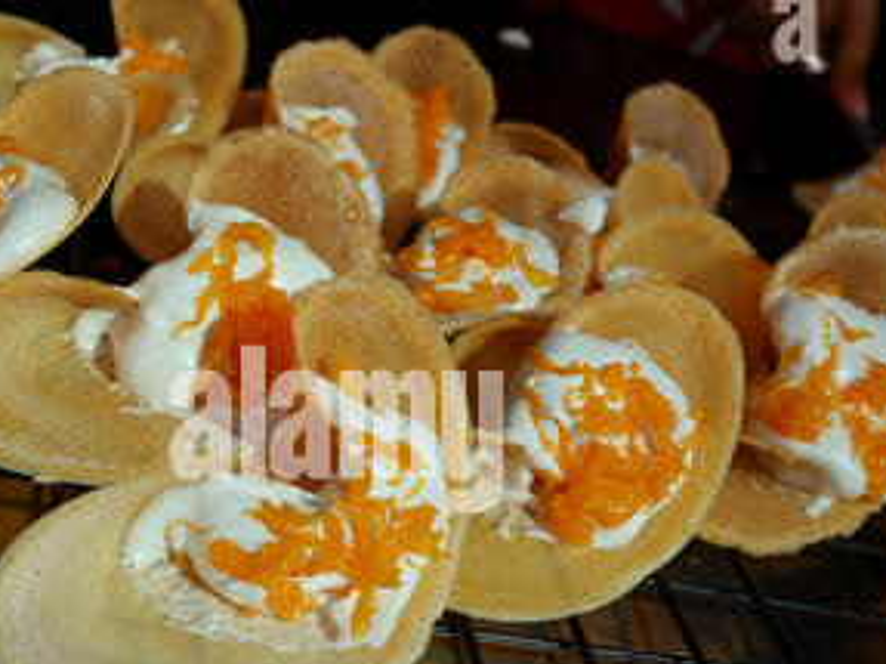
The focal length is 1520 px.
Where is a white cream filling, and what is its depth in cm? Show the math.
Position in the image: (233, 523)
Edge pixels: (143, 597), (443, 477)
Size in the image = √((443 - 143)² + (597 - 477)²) = 323 px
Actual size ≈ 4.7 cm
Distance = focal length × actual size / size in the image = 1520 × 4.7 / 323 = 22.1 cm
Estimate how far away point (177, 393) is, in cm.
24.0
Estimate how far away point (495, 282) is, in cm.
27.7
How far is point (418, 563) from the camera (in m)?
0.226
